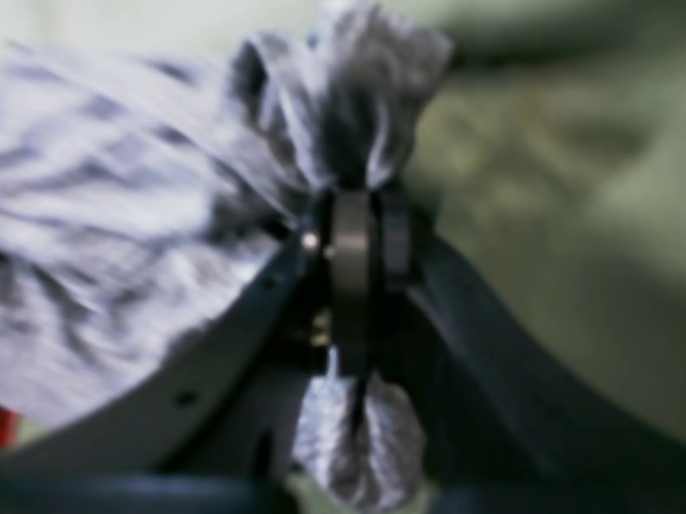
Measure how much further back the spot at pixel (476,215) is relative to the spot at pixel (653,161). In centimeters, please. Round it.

2

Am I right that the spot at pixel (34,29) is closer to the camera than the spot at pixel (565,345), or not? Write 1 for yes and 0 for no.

0

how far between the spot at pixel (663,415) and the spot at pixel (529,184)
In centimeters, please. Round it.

7

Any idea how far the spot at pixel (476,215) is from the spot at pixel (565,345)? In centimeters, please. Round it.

4

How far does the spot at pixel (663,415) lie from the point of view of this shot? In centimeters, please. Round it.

10

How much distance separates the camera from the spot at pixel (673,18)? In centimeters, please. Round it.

10

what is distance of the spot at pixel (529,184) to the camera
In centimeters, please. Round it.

12

